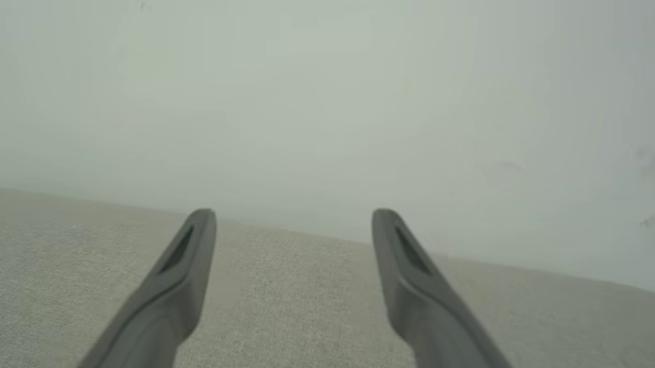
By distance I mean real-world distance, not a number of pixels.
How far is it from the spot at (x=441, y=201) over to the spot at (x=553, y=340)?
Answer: around 28.3 cm
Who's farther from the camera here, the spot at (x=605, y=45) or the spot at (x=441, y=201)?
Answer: the spot at (x=441, y=201)
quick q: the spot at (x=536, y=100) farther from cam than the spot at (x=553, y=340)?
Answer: yes
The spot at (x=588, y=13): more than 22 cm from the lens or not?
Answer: yes
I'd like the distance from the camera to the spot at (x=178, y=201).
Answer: around 67.9 cm
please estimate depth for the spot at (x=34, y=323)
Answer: around 29.5 cm
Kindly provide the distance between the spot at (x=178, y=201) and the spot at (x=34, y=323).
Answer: around 39.4 cm
